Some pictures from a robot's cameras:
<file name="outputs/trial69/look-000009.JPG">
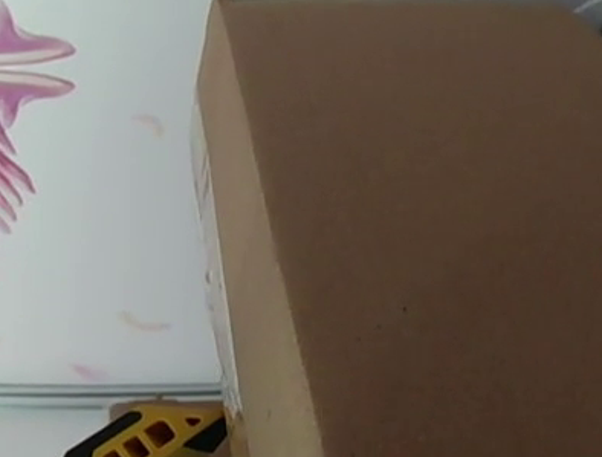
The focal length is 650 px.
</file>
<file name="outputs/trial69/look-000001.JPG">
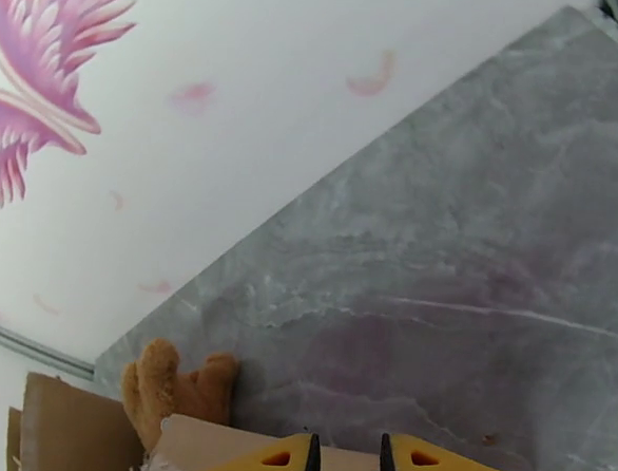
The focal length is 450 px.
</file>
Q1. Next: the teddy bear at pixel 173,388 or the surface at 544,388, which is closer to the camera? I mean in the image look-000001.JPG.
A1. the surface at 544,388

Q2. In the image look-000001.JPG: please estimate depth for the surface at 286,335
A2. 19.8 inches

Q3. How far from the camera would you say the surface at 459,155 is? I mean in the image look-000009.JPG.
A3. 6.6 inches

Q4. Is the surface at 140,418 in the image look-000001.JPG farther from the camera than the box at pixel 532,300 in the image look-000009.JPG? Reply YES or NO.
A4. YES

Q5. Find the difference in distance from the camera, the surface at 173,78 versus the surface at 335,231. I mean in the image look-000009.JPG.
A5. 16.9 inches

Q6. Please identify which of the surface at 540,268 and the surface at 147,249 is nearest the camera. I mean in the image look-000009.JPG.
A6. the surface at 540,268

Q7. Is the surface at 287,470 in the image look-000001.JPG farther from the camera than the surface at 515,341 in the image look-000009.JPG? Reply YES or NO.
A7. NO

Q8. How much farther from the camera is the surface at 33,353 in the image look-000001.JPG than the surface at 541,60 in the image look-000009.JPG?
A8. 24.2 inches

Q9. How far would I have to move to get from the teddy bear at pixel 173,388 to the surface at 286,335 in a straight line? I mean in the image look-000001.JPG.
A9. 5.7 inches

